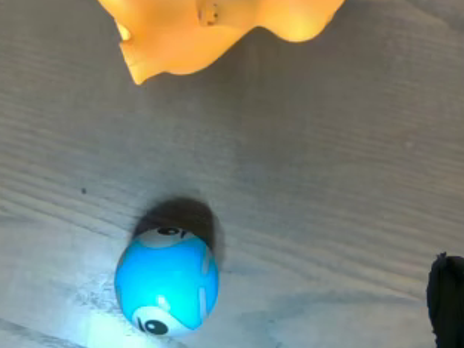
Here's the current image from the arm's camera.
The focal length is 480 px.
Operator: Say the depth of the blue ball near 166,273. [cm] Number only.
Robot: 25.2
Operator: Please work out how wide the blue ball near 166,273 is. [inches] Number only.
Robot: 2.2
